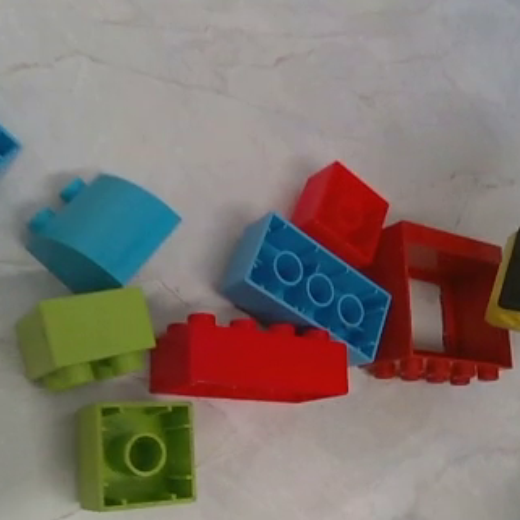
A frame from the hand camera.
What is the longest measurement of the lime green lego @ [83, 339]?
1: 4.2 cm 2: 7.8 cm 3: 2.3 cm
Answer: 1
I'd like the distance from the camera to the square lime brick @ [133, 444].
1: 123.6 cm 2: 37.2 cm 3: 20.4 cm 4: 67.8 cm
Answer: 3
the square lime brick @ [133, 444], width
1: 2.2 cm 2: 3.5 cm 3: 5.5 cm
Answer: 2
